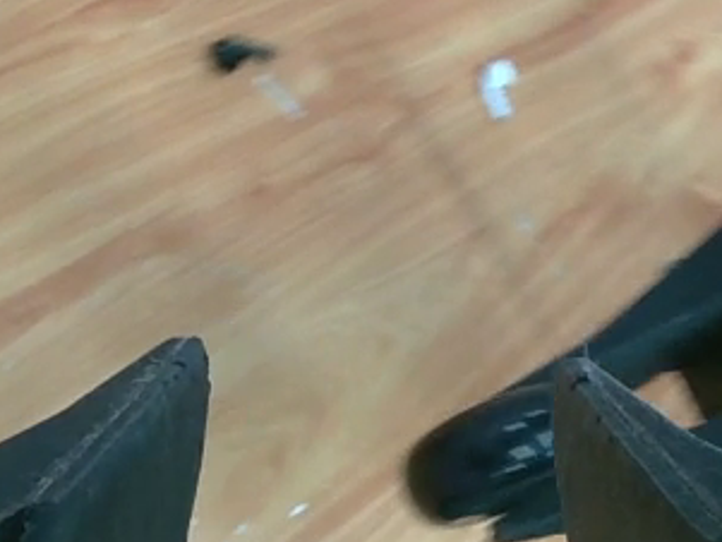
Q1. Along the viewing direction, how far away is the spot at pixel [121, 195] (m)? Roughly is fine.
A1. 0.39

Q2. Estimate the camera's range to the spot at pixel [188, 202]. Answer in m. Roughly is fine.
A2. 0.40

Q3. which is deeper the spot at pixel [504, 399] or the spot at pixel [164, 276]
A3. spot at pixel [164, 276]

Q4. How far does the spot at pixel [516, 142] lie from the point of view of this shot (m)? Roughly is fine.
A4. 0.50

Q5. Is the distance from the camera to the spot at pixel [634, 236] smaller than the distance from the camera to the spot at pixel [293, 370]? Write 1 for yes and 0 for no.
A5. 0

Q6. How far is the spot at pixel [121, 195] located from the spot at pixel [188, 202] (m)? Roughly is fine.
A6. 0.03

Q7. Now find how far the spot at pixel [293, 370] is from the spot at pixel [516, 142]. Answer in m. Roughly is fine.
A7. 0.18

